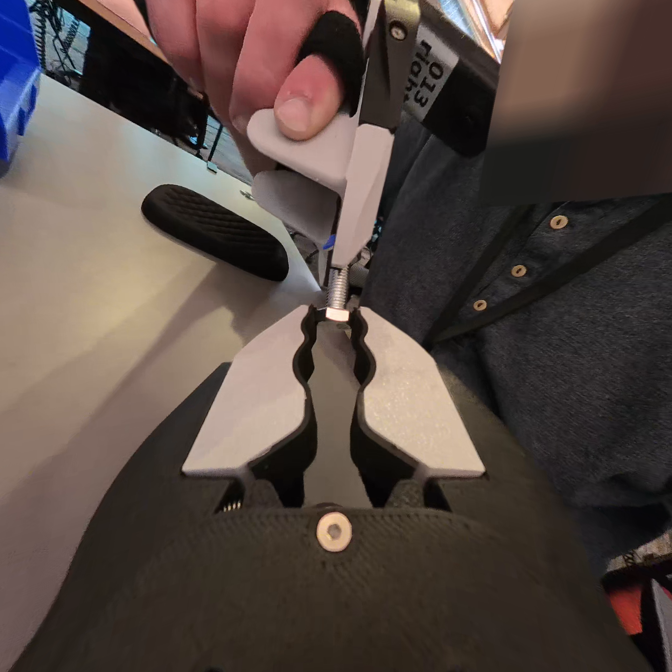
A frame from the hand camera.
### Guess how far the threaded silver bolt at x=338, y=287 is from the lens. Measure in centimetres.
12.5

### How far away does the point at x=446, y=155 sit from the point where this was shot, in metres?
0.310

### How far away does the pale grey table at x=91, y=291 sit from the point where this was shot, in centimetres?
20.6

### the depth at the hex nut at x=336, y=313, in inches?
4.8

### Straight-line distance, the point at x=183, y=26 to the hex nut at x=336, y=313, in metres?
0.133

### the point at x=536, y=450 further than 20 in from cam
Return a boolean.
false

